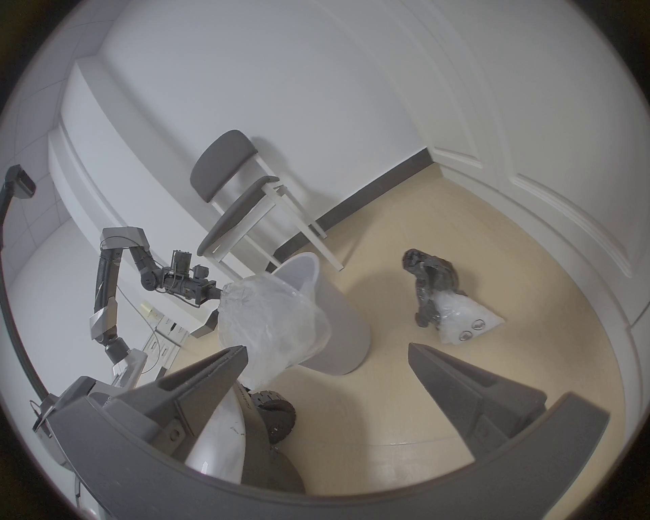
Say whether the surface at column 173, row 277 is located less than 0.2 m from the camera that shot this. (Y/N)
N

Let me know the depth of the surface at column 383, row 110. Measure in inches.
approx. 25.4 in

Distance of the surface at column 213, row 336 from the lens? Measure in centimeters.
approx. 121.1 cm

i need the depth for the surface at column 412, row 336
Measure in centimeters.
approx. 33.4 cm

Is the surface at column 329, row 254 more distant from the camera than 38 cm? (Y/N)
Y

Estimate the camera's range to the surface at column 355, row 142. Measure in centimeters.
approx. 76.0 cm

